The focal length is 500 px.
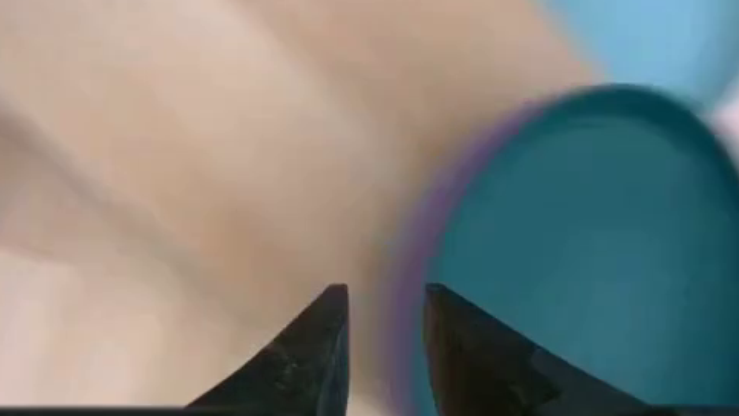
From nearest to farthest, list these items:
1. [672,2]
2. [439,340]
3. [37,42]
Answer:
[439,340] < [37,42] < [672,2]

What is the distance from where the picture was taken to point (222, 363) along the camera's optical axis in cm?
24.1

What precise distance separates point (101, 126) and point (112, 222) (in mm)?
63

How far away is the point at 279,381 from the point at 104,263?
19.4 centimetres

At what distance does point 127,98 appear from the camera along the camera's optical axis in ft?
0.587

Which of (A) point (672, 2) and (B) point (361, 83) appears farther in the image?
(A) point (672, 2)

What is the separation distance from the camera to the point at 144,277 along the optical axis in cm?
22.8

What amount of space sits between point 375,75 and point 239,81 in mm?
57

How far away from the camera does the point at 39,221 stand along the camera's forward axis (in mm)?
213

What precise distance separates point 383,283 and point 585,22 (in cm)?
22.0

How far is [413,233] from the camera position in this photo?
0.710ft

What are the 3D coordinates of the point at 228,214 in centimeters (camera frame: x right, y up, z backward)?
(-5.5, -0.3, -19.2)

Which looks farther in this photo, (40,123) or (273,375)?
(40,123)

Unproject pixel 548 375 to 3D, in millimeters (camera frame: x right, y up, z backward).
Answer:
(24, -23, -67)

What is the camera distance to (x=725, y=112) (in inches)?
14.01

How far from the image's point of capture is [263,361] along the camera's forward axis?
6.9cm

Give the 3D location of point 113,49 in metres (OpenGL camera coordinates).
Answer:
(-0.093, 0.058, -0.177)

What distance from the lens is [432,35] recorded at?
0.748 ft

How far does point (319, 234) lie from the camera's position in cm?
20.4

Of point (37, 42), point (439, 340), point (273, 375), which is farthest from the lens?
point (37, 42)

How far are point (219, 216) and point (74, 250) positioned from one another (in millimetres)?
82
